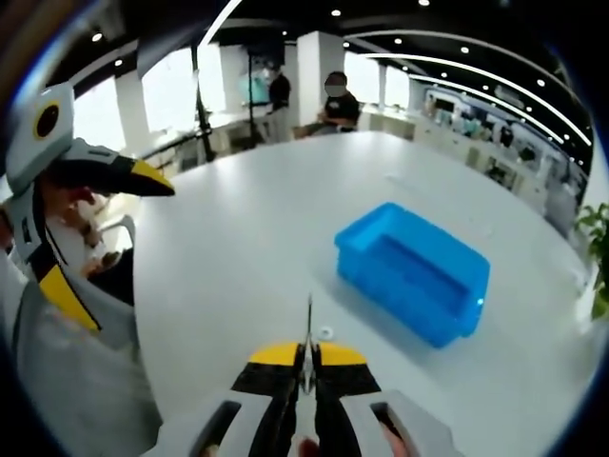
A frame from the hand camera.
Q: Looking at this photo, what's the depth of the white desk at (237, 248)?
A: 281 millimeters
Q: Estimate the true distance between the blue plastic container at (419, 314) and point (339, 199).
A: 266 millimeters
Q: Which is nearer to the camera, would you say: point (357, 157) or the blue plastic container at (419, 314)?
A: The blue plastic container at (419, 314)
